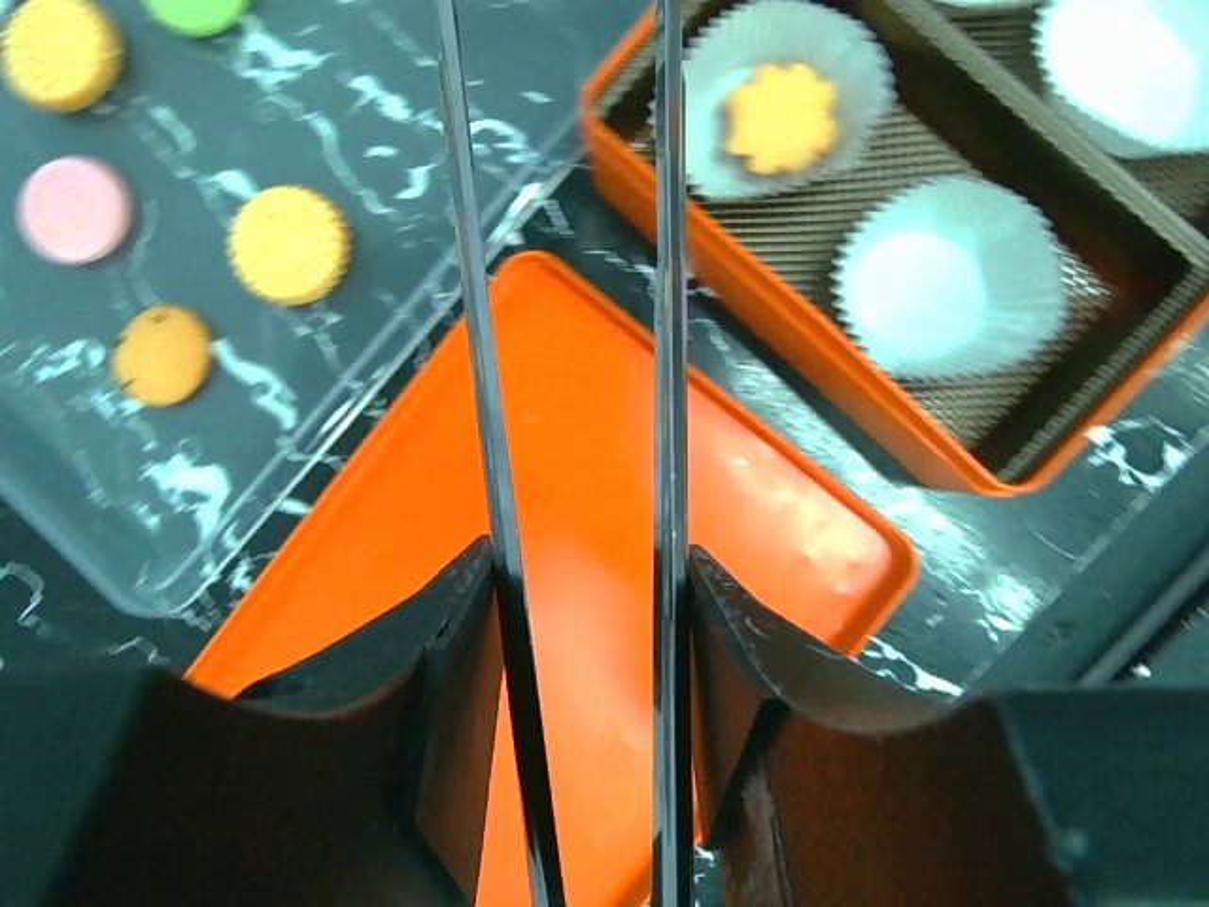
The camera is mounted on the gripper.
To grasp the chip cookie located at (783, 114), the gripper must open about 3.9 cm.
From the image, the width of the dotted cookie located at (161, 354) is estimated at 4.0 cm.
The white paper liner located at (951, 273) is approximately 7.8 cm in width.
